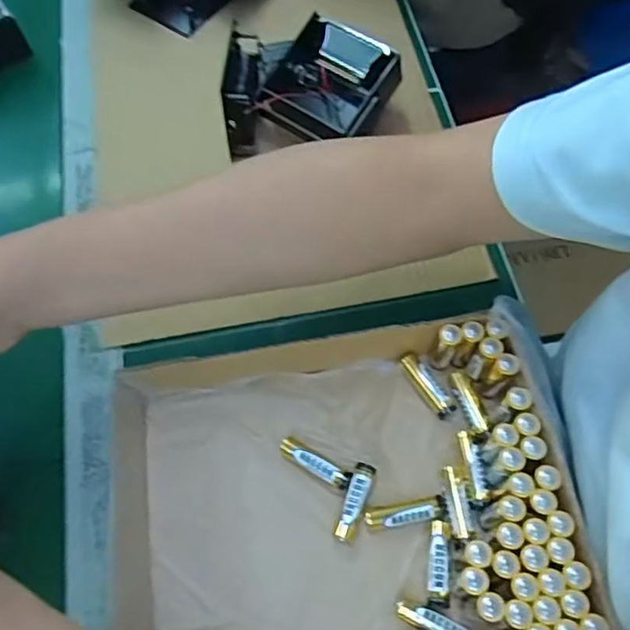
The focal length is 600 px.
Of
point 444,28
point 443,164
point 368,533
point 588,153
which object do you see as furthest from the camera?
point 444,28

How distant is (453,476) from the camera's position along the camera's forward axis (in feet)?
1.232

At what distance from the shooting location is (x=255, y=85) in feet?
1.668

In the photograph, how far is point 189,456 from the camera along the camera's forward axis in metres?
0.390

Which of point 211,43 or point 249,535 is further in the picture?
point 211,43

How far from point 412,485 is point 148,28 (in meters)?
0.498

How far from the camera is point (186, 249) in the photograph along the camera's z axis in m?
0.328

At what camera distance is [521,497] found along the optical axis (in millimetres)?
334

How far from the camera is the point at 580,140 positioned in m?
0.270

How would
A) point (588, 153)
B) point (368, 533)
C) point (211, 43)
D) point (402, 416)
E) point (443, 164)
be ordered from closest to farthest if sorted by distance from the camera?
point (588, 153) → point (443, 164) → point (368, 533) → point (402, 416) → point (211, 43)

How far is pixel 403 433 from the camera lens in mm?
401

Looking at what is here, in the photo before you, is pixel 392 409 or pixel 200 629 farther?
pixel 392 409

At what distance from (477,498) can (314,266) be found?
175 mm

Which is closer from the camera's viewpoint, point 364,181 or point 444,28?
point 364,181

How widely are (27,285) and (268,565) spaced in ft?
0.711

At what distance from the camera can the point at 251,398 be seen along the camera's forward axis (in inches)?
16.20

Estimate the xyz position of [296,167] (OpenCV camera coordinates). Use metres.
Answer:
(-0.010, -0.082, 0.336)

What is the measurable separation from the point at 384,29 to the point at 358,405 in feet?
1.288

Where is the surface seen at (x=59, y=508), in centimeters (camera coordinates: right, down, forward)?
(-17.2, 13.0, 39.3)

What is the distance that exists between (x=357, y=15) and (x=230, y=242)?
39.1 cm

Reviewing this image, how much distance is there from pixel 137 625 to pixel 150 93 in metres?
0.428

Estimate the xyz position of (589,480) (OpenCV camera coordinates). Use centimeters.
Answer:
(15.1, 9.1, 32.9)

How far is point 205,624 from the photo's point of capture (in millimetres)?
350
